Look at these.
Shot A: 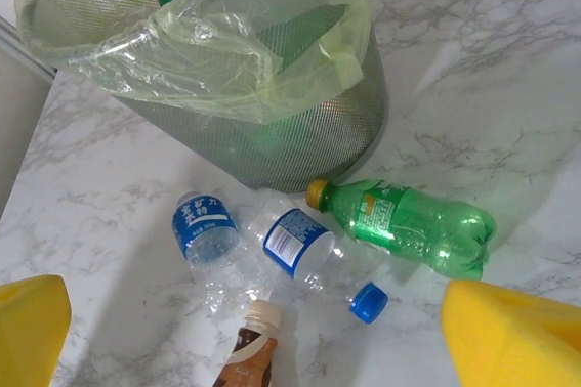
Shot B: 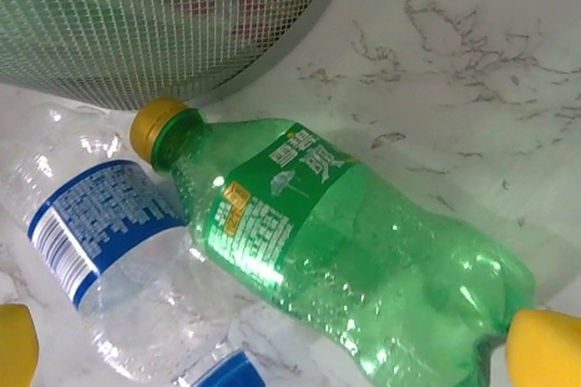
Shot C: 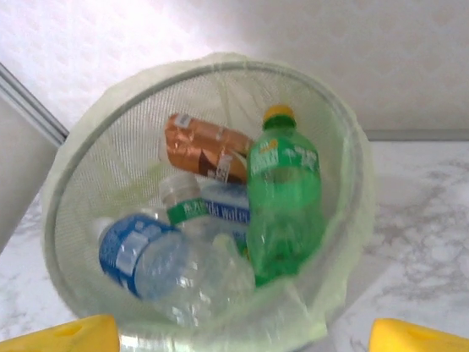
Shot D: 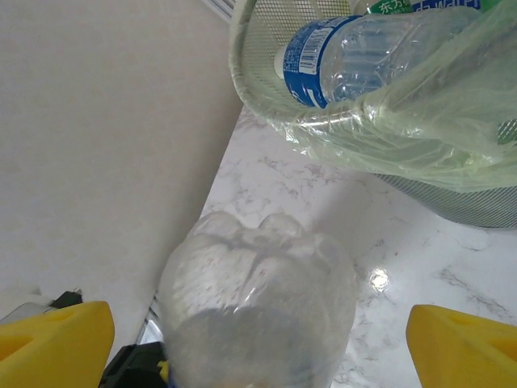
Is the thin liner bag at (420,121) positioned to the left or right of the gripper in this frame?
Right
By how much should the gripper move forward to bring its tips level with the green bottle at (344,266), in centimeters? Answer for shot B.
Roughly 5.3 centimetres
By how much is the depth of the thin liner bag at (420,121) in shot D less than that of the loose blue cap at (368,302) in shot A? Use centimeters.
20.5 centimetres
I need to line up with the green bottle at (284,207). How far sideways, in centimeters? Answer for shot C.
2.8 centimetres to the right
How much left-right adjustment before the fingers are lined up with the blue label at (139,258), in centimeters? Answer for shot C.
7.9 centimetres to the left
